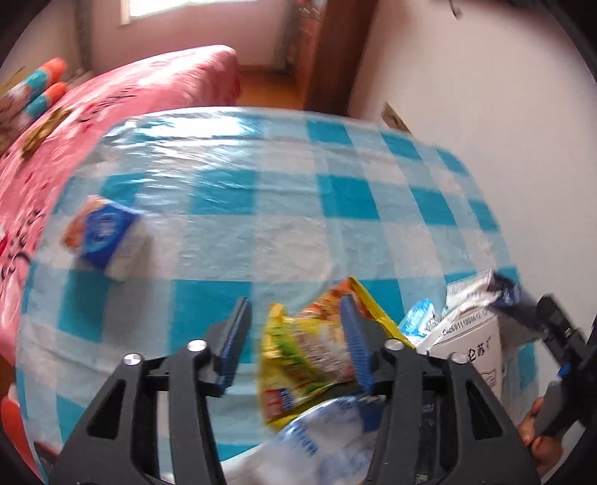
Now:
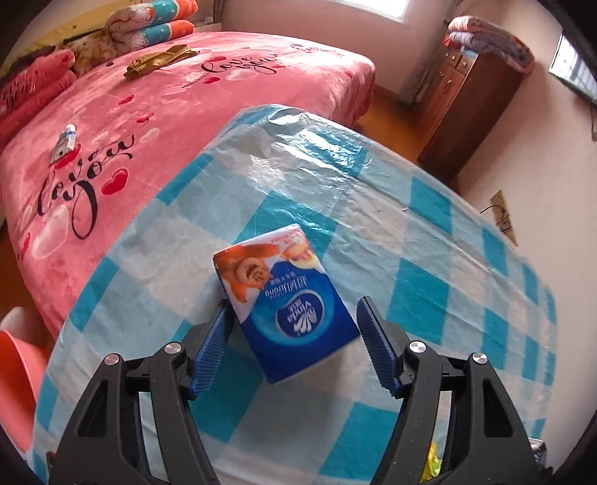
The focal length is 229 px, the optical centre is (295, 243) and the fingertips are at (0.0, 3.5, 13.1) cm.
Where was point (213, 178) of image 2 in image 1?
[77, 187]
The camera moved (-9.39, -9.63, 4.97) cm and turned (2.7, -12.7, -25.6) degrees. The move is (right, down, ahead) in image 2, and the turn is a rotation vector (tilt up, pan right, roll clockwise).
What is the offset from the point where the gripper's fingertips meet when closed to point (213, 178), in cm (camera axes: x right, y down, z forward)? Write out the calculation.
In image 1: (77, 187)
Lens distortion: too large to triangulate
Estimated depth ≈ 16.5 cm
Right of the camera ≈ -6.3 cm
Down from the camera ≈ -5.1 cm
From the fingertips = (right, down, depth) - fingertips = (-6.3, -5.1, 16.5) - (0.0, 3.5, 13.1) = (-6.3, -8.6, 3.4) cm
Between the fingers? no
